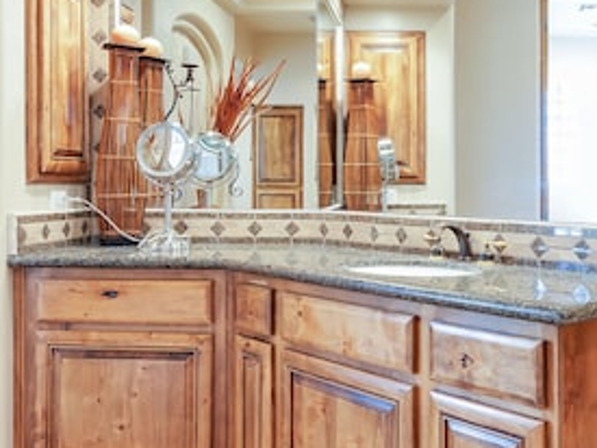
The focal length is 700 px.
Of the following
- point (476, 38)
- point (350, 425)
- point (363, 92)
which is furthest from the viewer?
point (363, 92)

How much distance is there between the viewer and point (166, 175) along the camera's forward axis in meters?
2.69

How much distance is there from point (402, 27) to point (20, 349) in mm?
1723

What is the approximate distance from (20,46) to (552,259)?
1.92 metres

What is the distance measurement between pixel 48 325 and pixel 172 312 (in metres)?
0.43

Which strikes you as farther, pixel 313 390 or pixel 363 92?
pixel 363 92

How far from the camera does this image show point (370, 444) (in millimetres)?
1839

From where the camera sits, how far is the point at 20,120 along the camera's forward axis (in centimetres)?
260

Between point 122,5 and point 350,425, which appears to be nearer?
point 350,425

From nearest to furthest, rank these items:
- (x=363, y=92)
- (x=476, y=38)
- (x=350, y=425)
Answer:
1. (x=350, y=425)
2. (x=476, y=38)
3. (x=363, y=92)

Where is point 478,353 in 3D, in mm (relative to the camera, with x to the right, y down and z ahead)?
(403, 288, 1534)

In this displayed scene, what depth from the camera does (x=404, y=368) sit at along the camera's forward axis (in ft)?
5.66

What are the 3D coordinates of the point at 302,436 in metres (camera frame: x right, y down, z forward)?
(0.02, 0.60, 2.07)

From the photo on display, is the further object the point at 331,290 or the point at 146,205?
the point at 146,205

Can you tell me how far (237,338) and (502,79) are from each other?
1199mm

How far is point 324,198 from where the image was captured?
2.84m

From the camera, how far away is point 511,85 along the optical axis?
217 centimetres

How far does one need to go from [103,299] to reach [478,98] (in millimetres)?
1415

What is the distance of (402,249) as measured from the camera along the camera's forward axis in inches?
96.9

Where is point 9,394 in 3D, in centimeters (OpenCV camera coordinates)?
(-93, 56, 261)

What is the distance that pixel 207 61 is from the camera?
2.96 m

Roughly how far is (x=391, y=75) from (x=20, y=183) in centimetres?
135

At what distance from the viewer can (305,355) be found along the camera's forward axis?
2.05 m
